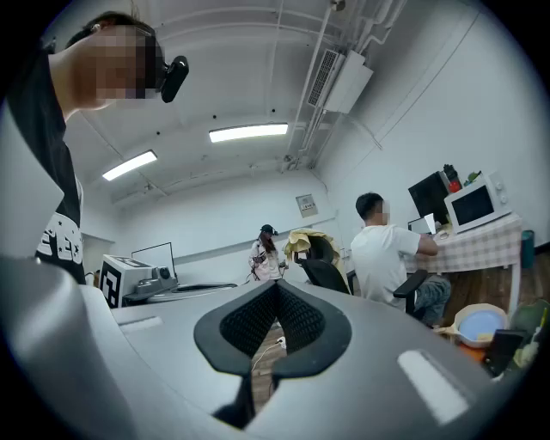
Prompt: Of the yellow garment and the spot at pixel [278, 248], which is a longer way from the camera?
Response: the spot at pixel [278, 248]

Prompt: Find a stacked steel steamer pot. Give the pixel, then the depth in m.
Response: not in the image

Prompt: Find the distance between the spot at pixel [372, 239] and the camera. I need it in m. No need to be exact.
Response: 0.7 m

